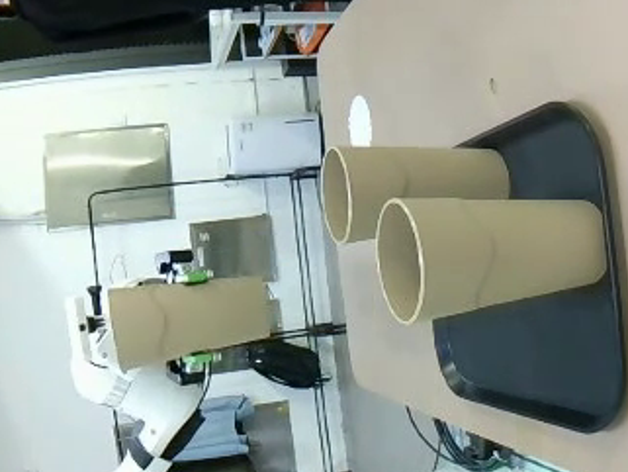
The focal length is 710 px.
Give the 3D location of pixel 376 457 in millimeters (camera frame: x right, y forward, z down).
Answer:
(354, 3961, 1276)

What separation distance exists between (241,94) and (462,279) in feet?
13.915

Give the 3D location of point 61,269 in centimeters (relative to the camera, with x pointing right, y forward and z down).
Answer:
(-154.3, 416.2, 17.4)

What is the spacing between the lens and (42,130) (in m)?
4.241

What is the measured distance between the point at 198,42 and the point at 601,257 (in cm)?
442.6

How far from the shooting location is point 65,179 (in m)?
4.231

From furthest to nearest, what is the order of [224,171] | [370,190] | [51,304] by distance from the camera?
1. [224,171]
2. [51,304]
3. [370,190]

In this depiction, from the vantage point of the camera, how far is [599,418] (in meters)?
0.502

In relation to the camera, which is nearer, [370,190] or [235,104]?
[370,190]

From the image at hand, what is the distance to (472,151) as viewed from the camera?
0.631m

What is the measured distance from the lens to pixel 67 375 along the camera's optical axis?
4095 millimetres

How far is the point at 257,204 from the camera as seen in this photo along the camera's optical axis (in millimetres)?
4473

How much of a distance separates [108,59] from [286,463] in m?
2.840

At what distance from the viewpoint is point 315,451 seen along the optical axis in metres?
4.387

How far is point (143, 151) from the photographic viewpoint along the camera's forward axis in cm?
435.3

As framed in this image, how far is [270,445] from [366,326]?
3457 mm

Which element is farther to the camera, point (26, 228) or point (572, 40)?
point (26, 228)

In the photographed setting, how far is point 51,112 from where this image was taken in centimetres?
427.0

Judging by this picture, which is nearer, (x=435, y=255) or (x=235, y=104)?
(x=435, y=255)

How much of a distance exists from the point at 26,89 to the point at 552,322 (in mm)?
4337

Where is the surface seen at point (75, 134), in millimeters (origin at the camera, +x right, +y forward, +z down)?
(-1495, 4275, -658)

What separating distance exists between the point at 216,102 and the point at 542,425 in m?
4.116

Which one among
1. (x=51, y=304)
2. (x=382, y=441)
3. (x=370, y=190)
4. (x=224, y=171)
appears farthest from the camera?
(x=224, y=171)
